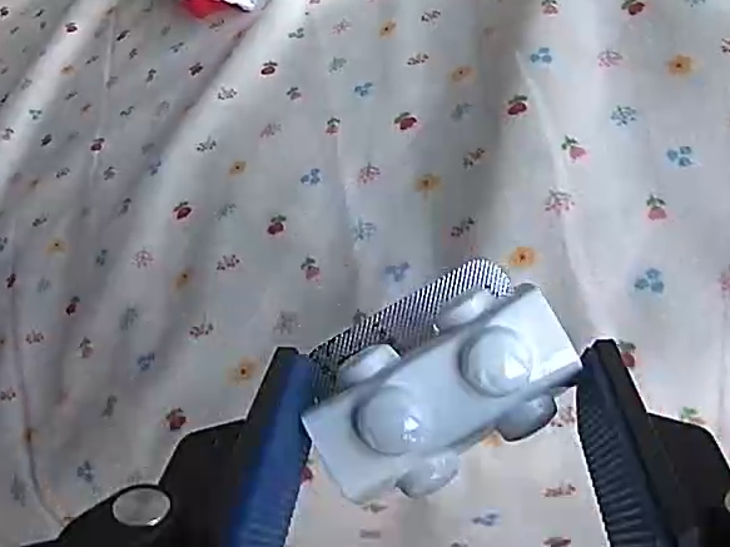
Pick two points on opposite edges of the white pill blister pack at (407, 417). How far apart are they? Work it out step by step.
Real size ≈ 4.3 cm
Opposite edges: (323, 467), (563, 327)
Size in the image = sqrt((563 - 323)^2 + (467 - 327)^2) = 278 px
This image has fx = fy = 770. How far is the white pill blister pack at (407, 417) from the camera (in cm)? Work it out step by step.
Distance = focal length * real size / size in the image = 770 * 4.3 / 278 = 11.9 cm
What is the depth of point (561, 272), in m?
0.20
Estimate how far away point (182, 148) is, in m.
0.29
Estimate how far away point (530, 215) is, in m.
0.21
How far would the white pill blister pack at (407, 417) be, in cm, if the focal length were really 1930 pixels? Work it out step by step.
Distance = focal length * real size / size in the image = 1930 * 4.3 / 278 = 29.9 cm
